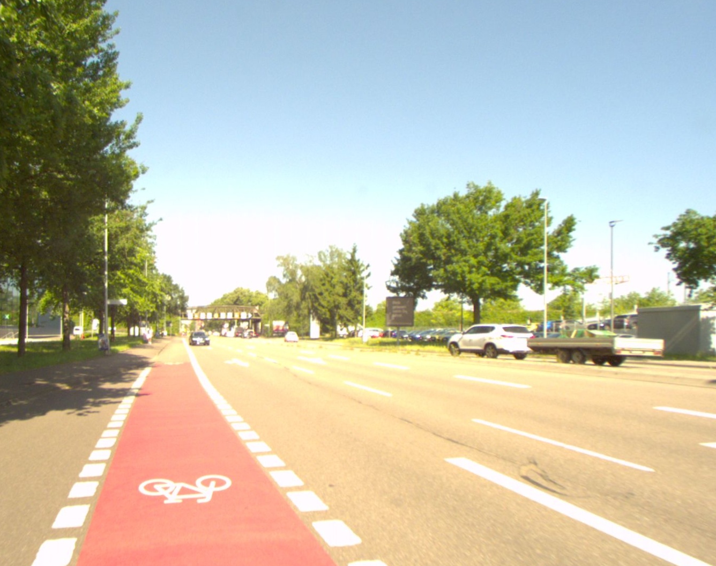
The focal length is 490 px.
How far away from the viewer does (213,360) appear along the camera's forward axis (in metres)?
24.5

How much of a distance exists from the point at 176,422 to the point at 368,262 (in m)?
62.1

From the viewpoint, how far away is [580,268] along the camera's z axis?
140ft

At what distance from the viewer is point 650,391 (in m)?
12.9

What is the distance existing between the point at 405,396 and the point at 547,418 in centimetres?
328

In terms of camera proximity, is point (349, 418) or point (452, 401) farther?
point (452, 401)

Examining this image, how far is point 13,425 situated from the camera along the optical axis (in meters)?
7.49

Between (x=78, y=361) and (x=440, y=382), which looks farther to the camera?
(x=78, y=361)

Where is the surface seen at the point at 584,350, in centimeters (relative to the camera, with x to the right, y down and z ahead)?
(842, 277, 2197)

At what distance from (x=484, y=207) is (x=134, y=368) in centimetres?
3404

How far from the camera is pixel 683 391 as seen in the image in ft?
42.4

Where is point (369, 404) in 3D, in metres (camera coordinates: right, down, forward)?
(0.15, 2.58, 10.53)

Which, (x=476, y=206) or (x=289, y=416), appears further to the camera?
(x=476, y=206)

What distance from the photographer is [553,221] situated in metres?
45.6

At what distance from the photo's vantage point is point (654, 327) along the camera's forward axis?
3370cm

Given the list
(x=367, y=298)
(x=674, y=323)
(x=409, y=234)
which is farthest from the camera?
(x=367, y=298)

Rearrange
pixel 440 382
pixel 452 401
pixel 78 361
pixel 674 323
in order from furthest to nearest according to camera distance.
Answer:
1. pixel 674 323
2. pixel 78 361
3. pixel 440 382
4. pixel 452 401

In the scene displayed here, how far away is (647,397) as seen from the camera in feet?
39.5

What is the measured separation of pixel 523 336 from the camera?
25297 mm

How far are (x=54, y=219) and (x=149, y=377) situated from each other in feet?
20.7

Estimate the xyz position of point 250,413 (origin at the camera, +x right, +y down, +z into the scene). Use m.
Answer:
(-2.16, 2.57, 9.27)

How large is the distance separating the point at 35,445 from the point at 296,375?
1087 centimetres

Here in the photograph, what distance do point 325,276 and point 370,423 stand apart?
68984 millimetres
